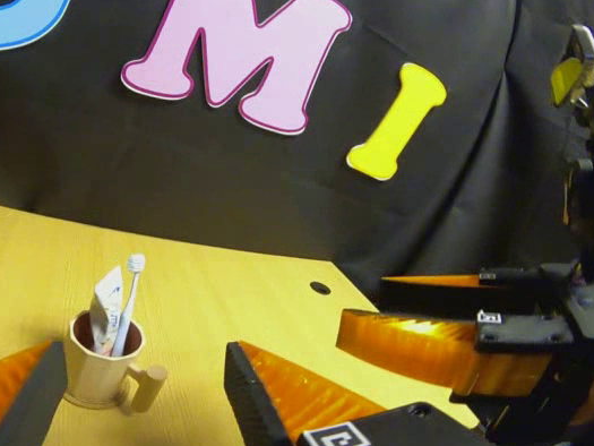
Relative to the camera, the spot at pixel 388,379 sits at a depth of 633 millimeters.
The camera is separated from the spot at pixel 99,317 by 282 millimeters.
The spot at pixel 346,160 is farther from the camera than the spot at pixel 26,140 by 330 millimeters.
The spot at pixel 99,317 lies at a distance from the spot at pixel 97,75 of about 417 millimeters.
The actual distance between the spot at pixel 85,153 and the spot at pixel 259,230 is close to 418 millimeters.
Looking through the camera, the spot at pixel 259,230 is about 804 millimeters away.
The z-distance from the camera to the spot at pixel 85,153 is 523 millimeters.
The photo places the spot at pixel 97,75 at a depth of 448 millimeters.
